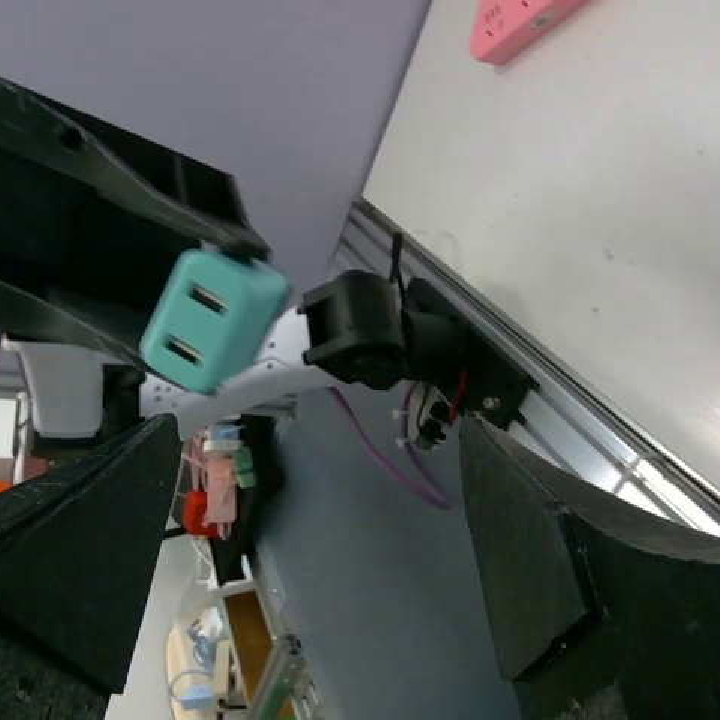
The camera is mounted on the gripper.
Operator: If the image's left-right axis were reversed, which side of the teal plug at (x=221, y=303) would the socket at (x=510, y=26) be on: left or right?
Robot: left
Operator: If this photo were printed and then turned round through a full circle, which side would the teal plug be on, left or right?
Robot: left
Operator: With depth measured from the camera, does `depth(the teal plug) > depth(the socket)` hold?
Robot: no
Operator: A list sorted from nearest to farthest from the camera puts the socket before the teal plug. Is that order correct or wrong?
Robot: wrong
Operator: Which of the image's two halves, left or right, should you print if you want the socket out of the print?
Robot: left
